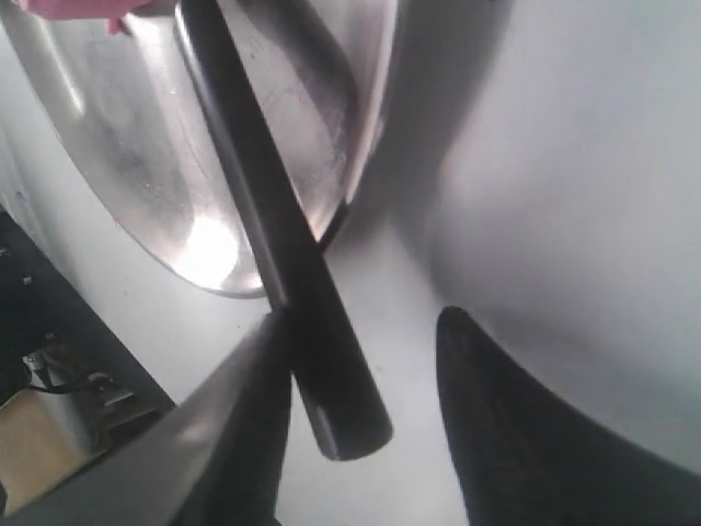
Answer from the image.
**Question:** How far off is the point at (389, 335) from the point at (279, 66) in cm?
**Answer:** 8.2 centimetres

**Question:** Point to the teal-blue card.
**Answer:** I'd need a view that shows the teal-blue card, and this one doesn't.

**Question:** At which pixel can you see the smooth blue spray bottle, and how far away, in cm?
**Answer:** I can't find the smooth blue spray bottle in this picture.

